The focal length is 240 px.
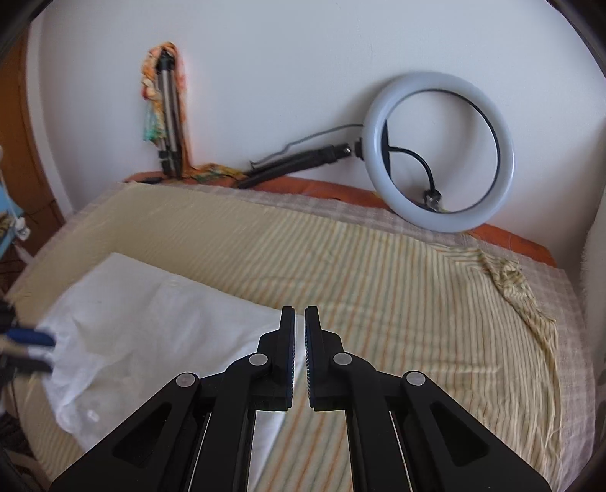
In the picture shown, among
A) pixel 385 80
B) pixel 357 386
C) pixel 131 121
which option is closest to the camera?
pixel 357 386

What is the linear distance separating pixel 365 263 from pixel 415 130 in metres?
0.240

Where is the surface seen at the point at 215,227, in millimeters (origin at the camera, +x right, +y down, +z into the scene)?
(-127, -27, 323)

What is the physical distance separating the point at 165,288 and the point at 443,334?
286mm

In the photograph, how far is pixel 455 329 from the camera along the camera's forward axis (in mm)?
194

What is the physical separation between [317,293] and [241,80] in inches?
15.56

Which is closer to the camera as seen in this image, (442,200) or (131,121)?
(442,200)

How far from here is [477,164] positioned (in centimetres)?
30.4

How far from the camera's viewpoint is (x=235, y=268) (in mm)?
260

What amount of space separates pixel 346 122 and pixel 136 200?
450mm

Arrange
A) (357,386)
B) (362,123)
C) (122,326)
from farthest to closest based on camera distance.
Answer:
1. (362,123)
2. (122,326)
3. (357,386)

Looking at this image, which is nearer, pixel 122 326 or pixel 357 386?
pixel 357 386

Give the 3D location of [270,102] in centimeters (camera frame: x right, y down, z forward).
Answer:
(-5.7, -26.2, 36.8)

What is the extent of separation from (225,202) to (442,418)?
0.392 m

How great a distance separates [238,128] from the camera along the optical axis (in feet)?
1.376

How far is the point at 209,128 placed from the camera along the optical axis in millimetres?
434

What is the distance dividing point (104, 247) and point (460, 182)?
2.046 feet

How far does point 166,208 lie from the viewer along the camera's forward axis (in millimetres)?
372

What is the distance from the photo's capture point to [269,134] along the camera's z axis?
1.350 ft

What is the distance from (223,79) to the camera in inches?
13.92

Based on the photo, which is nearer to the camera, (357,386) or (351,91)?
(357,386)

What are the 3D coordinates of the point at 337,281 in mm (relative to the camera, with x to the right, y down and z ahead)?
(37, 37, 247)

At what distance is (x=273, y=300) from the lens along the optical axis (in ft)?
0.748
